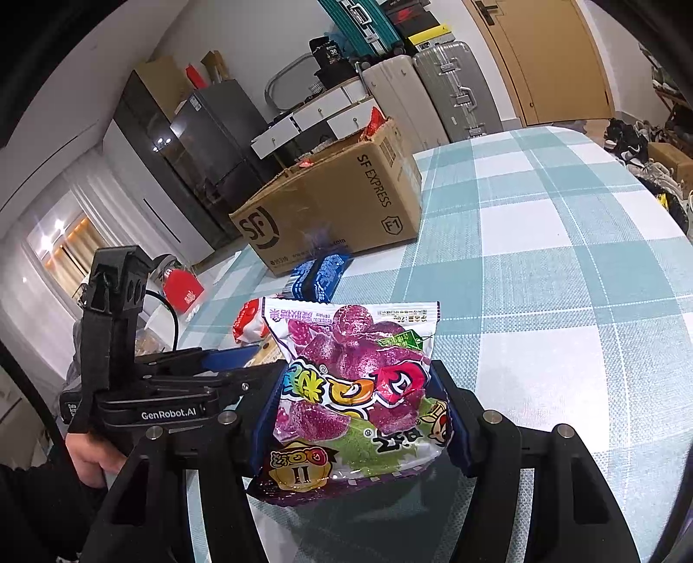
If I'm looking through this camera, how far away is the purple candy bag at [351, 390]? 9.5 cm
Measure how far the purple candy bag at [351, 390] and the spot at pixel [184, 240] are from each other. 380.4 cm
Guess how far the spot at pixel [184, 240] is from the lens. 297.8 cm
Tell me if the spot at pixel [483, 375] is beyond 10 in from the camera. No
